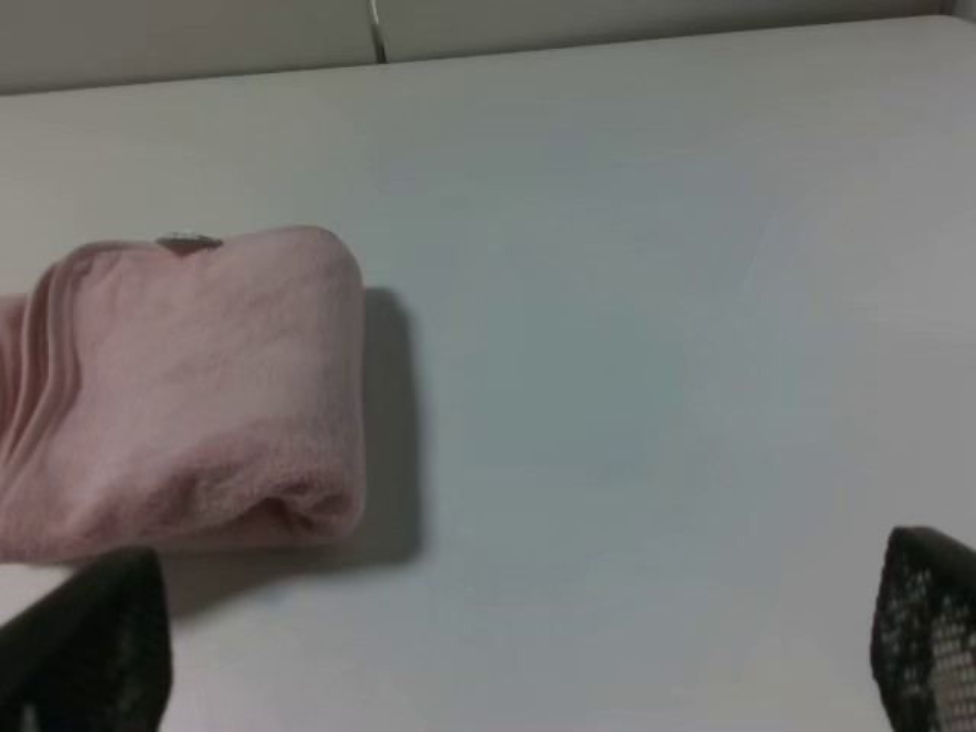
Depth-wise, along the approach, the towel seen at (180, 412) lies in front of the fingers by 25.2 centimeters.
Seen from the wrist camera, the towel is offset from the fingertips by 12.3 centimeters left.
